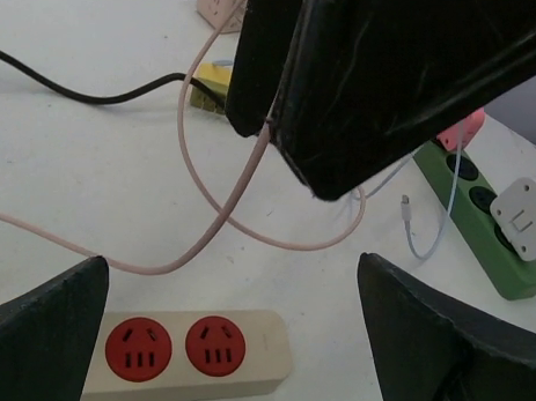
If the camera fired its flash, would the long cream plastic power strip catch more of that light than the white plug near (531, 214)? Yes.
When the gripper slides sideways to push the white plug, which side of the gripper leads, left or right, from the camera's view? Right.
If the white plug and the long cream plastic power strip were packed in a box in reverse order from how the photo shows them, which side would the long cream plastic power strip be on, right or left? Right.
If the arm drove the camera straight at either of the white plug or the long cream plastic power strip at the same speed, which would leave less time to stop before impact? The long cream plastic power strip.
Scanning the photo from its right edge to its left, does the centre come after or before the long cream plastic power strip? Before.
